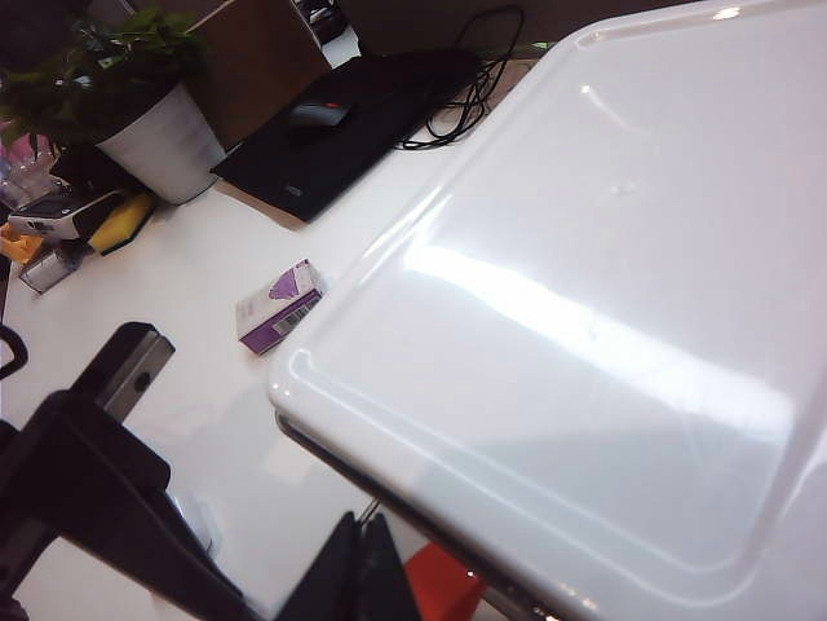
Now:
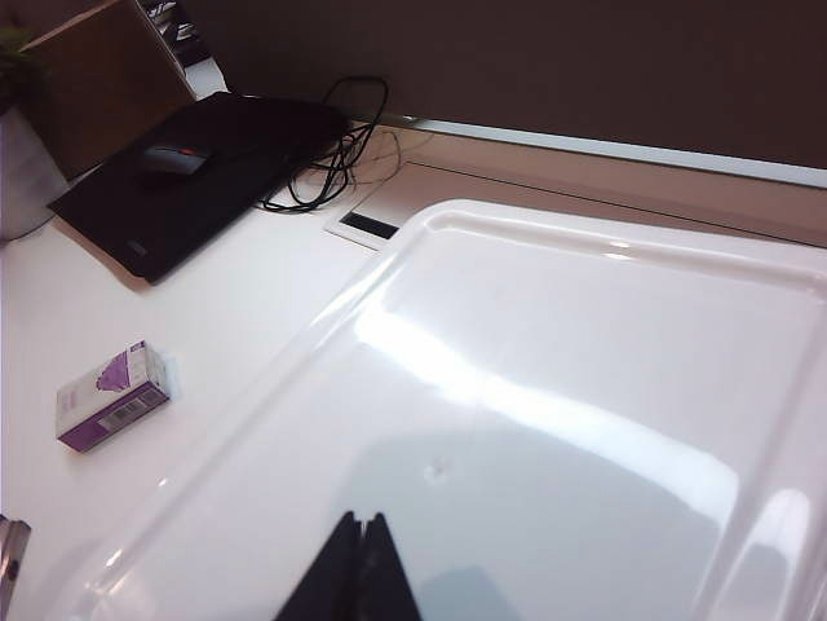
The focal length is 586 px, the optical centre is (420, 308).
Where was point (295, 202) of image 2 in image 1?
[433, 137]
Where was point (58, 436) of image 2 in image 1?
[240, 338]
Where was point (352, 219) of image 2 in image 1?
hidden
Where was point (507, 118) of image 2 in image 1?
hidden
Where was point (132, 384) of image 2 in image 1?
[300, 292]
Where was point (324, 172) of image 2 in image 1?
[460, 109]
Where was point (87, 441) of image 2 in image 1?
[263, 344]
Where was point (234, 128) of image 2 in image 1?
[371, 83]
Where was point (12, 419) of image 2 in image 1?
[196, 336]
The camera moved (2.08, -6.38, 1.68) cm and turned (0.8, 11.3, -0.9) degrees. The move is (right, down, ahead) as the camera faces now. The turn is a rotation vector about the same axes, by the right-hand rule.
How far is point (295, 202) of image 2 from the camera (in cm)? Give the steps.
Same point in image 1: (433, 137)
Lens distortion: small
Corrected for the turn = (433, 137) rotated by (-0.8, -11.3, 0.9) degrees = (319, 143)
Disparity in y = 143 - 202 = -59 px
Pixels from centre = 143 - 308 = -165 px
Depth = (focal length * move down - pixels from centre * move ahead) / disparity = (586 * (-6.38) - (-165) * 1.68) / (-59) = (-3738.68 - (-277.2)) / (-59) = -3461.48 / (-59) = 58.7 cm
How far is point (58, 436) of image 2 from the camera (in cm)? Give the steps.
Same point in image 1: (240, 338)
Lens distortion: small
Corrected for the turn = (240, 338) rotated by (-0.8, -11.3, 0.9) degrees = (103, 345)
Disparity in y = 345 - 436 = -91 px
Pixels from centre = 345 - 308 = 37 px
Depth = (focal length * move down - pixels from centre * move ahead) / disparity = (586 * (-6.38) - 37 * 1.68) / (-91) = (-3738.68 - 62.16) / (-91) = -3800.84 / (-91) = 41.8 cm
